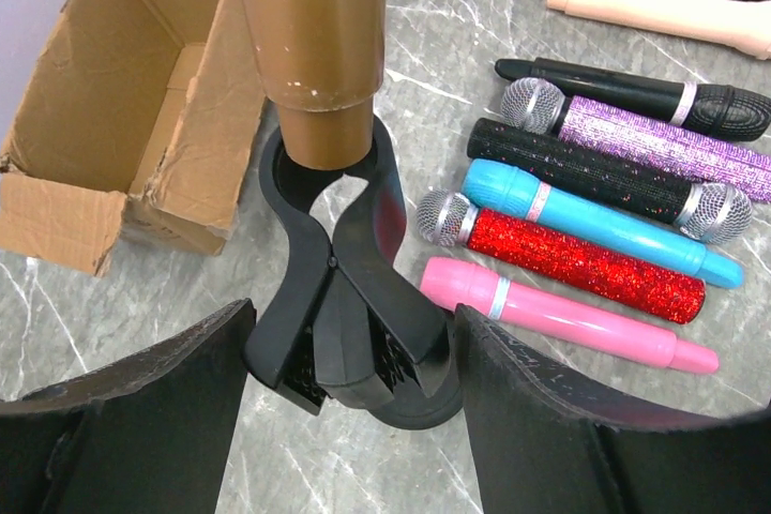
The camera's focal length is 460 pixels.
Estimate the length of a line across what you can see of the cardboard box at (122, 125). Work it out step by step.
Actual span ≈ 19.3 cm
Endpoints: (22, 101), (248, 157)
Span in pixels = √((248 − 22)² + (157 − 101)²) = 233 px
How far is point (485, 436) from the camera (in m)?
0.108
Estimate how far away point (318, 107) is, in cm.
11.5
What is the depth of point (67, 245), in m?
0.349
